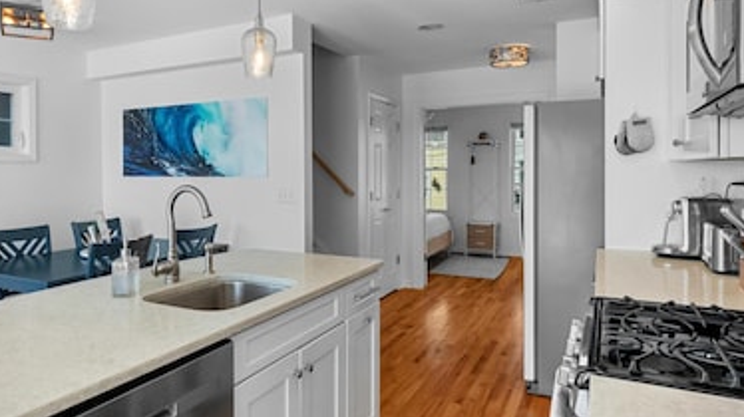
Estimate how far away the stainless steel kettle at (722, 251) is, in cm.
213.3
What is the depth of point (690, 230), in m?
2.457
